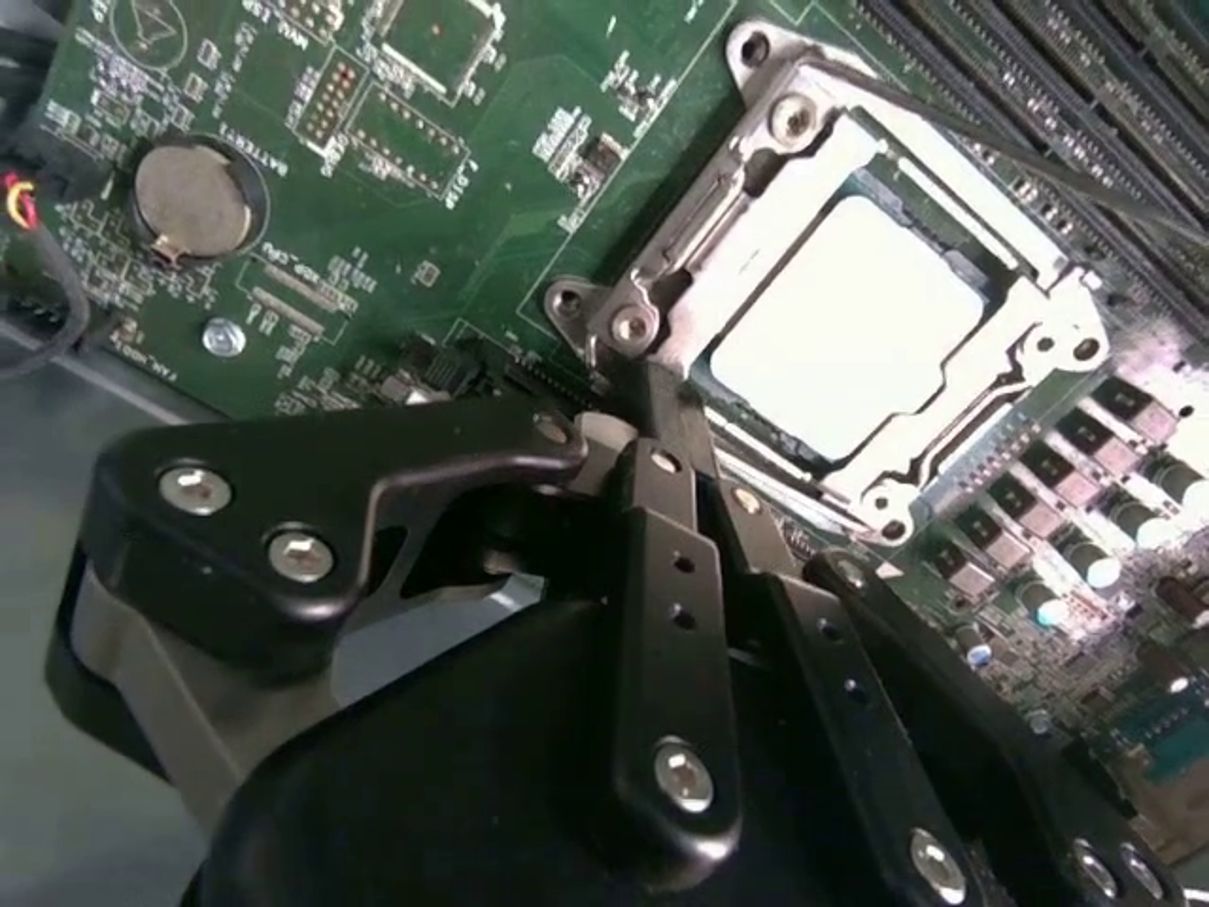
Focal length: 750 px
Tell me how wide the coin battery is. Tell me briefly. Maybe 0.025 m.
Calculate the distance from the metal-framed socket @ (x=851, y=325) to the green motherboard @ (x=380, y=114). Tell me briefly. approx 0.098 m
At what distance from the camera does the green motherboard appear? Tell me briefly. That's 0.135 m.
